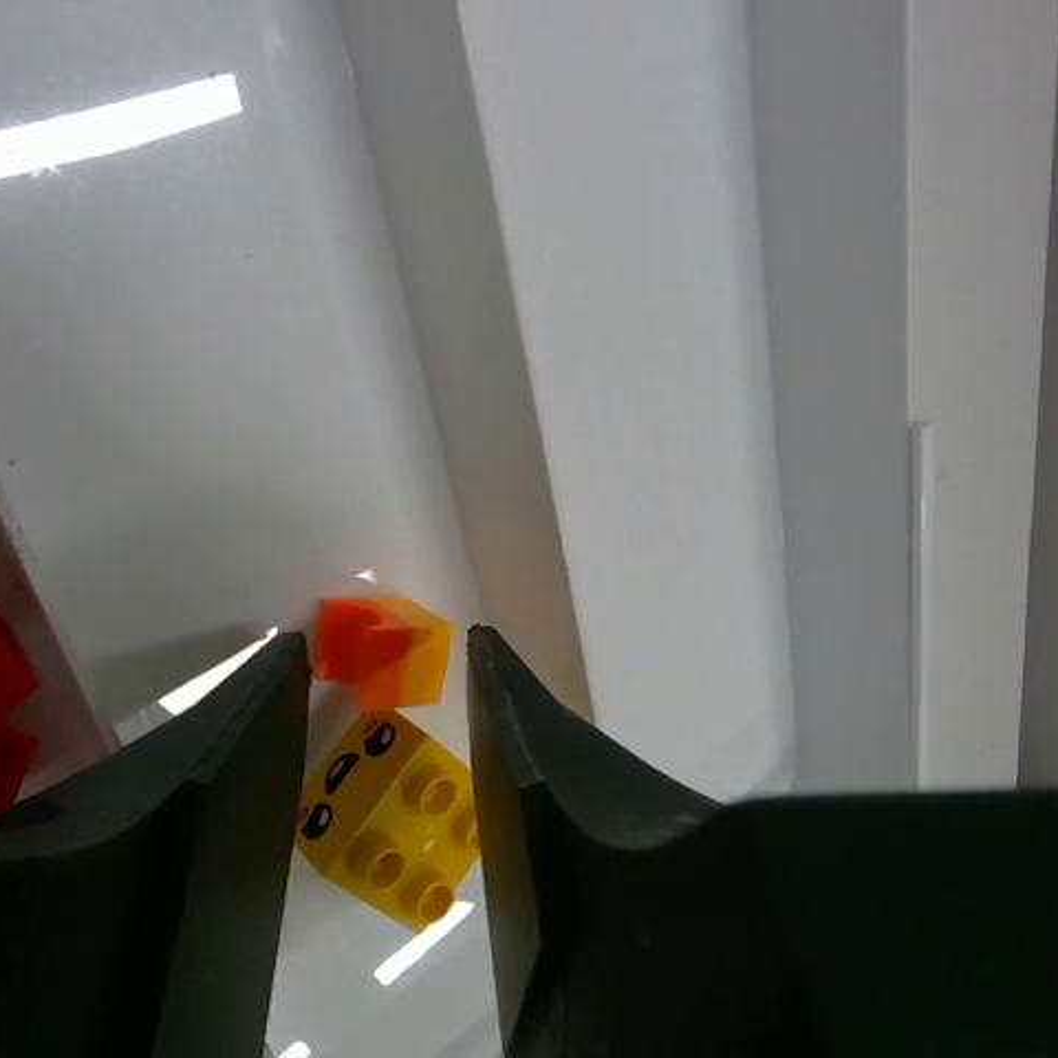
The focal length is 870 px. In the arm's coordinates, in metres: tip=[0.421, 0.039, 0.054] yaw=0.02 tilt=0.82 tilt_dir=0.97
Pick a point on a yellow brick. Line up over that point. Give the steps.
Yellow brick: pixel (391, 836)
Where the gripper would land: (346, 624)
Error right in the image ≈ 0.001 m
Error up in the image ≈ -0.038 m
Image right, in the arm's axes = (cos(yaw), sin(yaw)) = (cos(0.02), sin(0.02)) = (1.000, 0.020)
Image up, in the arm's axes = (-sin(yaw), cos(yaw)) = (-0.020, 1.000)
Move = error right * image right + error up * image up = 0.001 * (1.000, 0.020) + (-0.038) * (-0.020, 1.000) = (0.002, -0.038) m
Target = tip + move = (0.421, 0.039) + (0.002, -0.038) = (0.423, 0.001) m
Length of the move = sqrt(0.002^2 + (-0.038)^2) = 0.038 m
Lined up before the move (within 0.02 m)? 0.038 >= 0.02, so no
